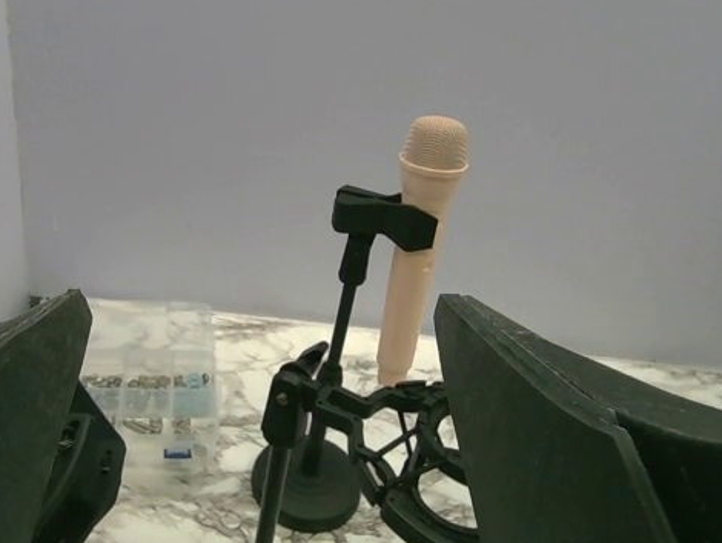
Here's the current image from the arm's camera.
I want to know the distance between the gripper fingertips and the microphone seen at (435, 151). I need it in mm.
Straight-line range from the fingertips to the microphone seen at (435, 151): 303mm.
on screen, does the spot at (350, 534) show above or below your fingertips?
The spot at (350, 534) appears below the fingertips in the picture.
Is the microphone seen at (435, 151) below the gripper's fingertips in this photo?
No.
